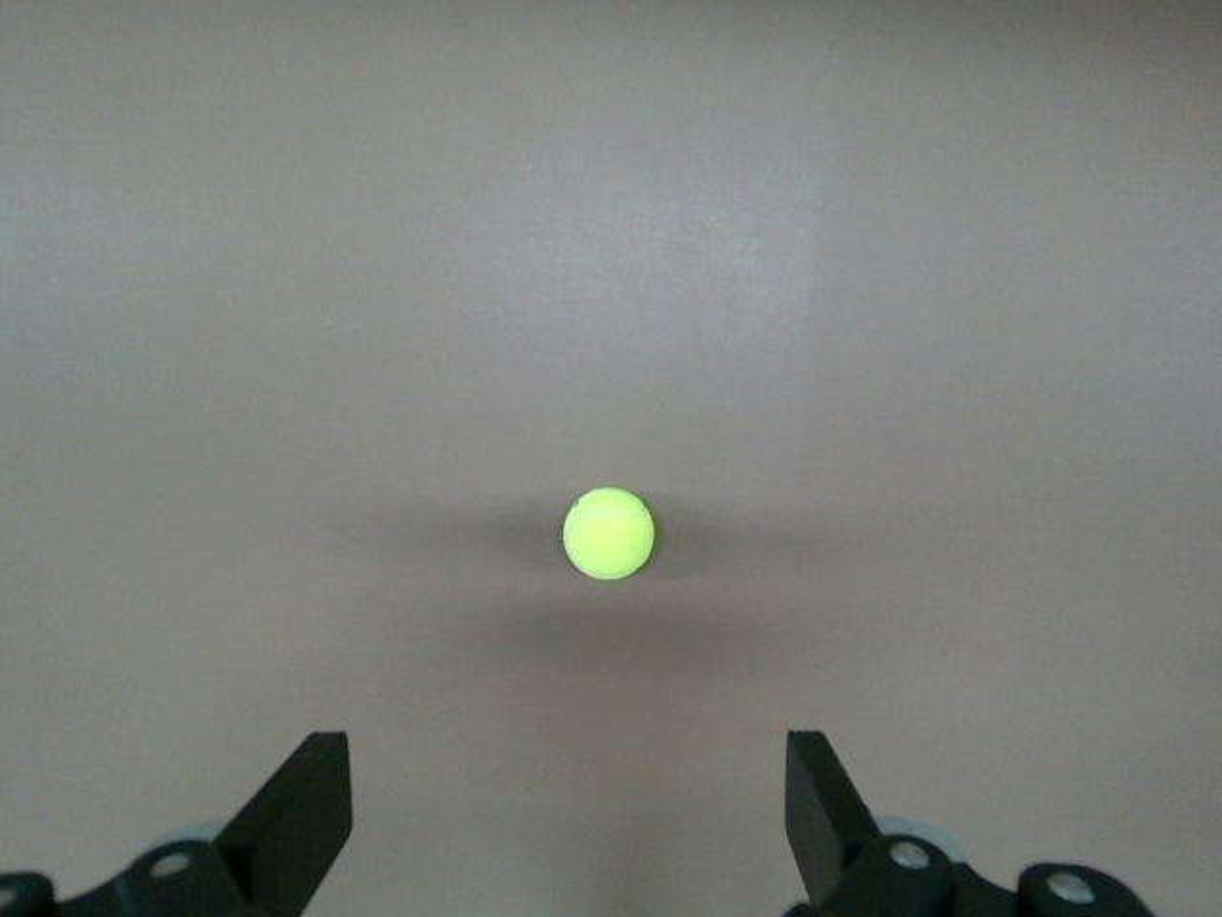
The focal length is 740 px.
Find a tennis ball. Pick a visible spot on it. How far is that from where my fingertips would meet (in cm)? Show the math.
Where the fingertips would meet: at (570, 746), depth ≈ 16.4 cm
Tennis ball: at (608, 524), depth ≈ 45.6 cm
Forward = object depth - fingertip depth = 45.6 - 16.4 = 29.2 cm
Right of the fingertips ≈ 0.5 cm
Down from the fingertips ≈ -2.7 cm
Total distance = √(forward² + right² + down²) = √(29.2² + 0.5² + (-2.7)²) = 29.3 cm
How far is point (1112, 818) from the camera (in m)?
0.586
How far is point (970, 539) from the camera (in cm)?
55.6
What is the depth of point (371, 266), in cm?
54.3
